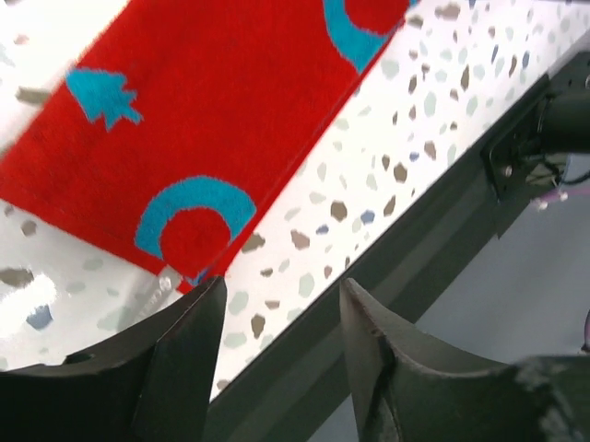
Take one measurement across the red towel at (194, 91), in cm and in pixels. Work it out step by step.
Actual span ~ 13.4 cm
Endpoints: (107, 29), (298, 166)
Apparent span = sqrt((298 - 107)**2 + (166 - 29)**2) = 235 px
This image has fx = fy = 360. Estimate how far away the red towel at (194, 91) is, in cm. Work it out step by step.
Depth = focal length * actual span / apparent span = 360 * 13.4 / 235 = 20.5 cm
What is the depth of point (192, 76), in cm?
19.8
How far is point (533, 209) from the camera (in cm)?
43.8
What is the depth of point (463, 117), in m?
0.342
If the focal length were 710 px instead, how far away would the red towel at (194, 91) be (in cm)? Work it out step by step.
Depth = focal length * actual span / apparent span = 710 * 13.4 / 235 = 40.5 cm
